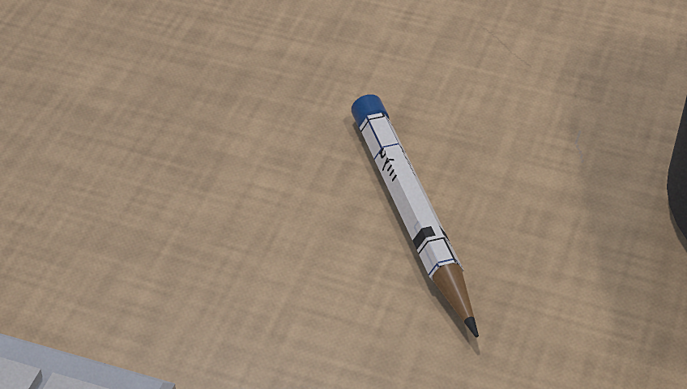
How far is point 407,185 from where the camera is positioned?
373 mm

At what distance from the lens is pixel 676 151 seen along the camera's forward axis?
370mm

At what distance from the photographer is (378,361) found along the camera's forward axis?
34.3 centimetres

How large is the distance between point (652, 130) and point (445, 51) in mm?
67

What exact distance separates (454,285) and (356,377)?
34 millimetres

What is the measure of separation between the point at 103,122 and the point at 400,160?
0.087 meters

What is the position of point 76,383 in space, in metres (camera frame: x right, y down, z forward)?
(-0.060, 0.042, 0.316)

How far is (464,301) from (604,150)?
0.076m

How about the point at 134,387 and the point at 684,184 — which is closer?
the point at 134,387

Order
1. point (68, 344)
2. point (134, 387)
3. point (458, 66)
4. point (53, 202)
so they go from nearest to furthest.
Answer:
1. point (134, 387)
2. point (68, 344)
3. point (53, 202)
4. point (458, 66)

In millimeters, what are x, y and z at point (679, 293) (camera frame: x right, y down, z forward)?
(86, 25, 359)

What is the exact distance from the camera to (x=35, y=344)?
32.9 centimetres

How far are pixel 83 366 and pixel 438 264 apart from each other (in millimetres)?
92

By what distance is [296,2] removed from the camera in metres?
0.442

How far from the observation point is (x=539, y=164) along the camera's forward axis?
0.392m

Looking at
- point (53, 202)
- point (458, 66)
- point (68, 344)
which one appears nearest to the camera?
point (68, 344)

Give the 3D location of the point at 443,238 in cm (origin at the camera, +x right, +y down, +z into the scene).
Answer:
(2.6, 1.1, 36.0)

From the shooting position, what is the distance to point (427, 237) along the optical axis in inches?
14.18

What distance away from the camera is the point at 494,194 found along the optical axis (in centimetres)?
38.4

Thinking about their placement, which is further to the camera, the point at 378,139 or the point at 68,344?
the point at 378,139

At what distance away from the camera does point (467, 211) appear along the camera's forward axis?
1.243ft

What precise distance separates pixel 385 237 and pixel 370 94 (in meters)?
0.047

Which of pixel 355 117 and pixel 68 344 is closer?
pixel 68 344
